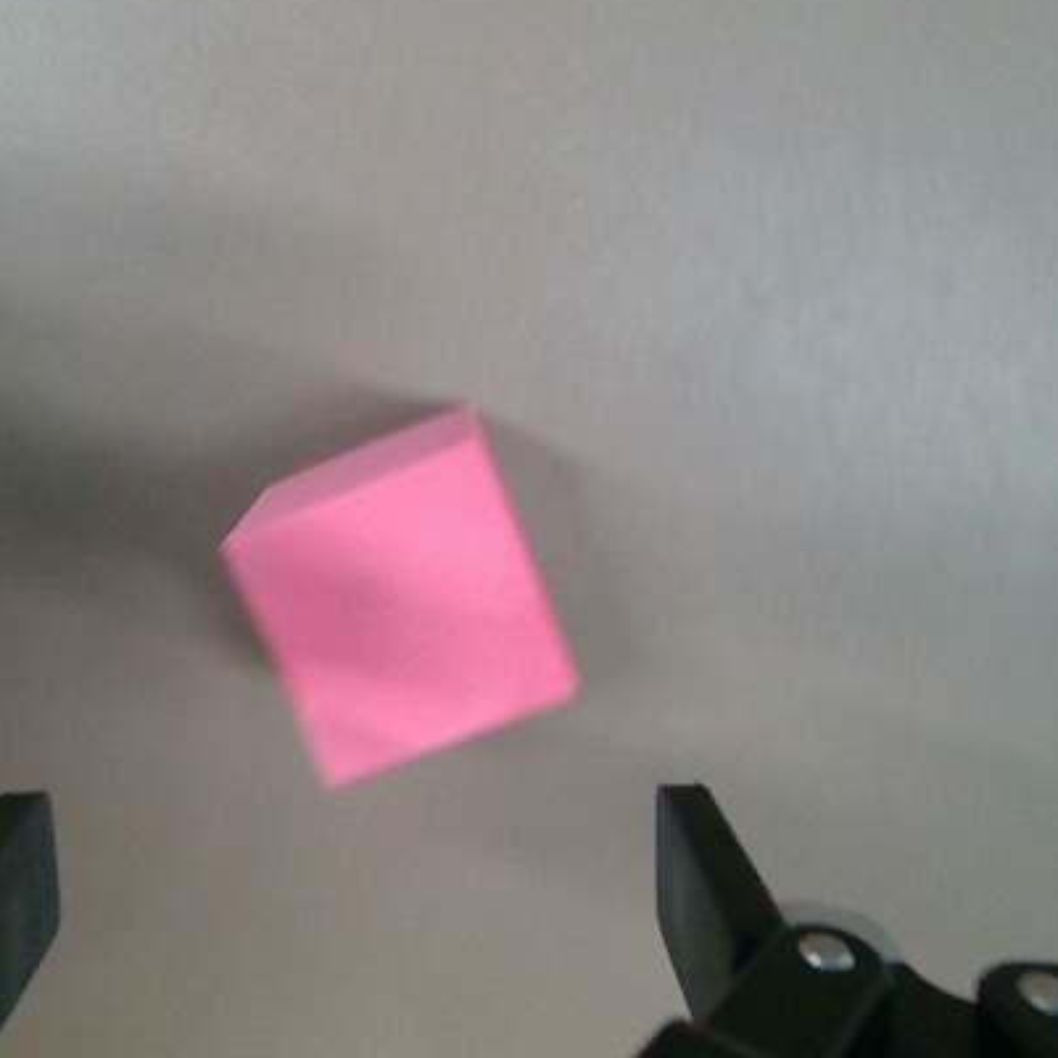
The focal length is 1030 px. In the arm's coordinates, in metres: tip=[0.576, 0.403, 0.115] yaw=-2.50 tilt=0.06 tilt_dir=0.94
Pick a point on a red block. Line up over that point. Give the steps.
Red block: pixel (402, 597)
Where the gripper would land: (388, 672)
Offset right in the image ≈ 0.003 m
Offset up in the image ≈ 0.016 m
Image right, in the arm's axes = (cos(yaw), sin(yaw)) = (cos(-2.50), sin(-2.50)) = (-0.801, -0.598)
Image up, in the arm's axes = (-sin(yaw), cos(yaw)) = (0.598, -0.801)
Move = offset right × image right + offset up × image up = 0.003 × (-0.801, -0.598) + 0.016 × (0.598, -0.801) = (0.007, -0.015) m
Target = tip + move = (0.576, 0.403) + (0.007, -0.015) = (0.583, 0.388) m
Length of the move = √(0.007² + (-0.015)²) = 0.017 m
Lined up already (within 0.02 m)? 0.017 < 0.02, so yes
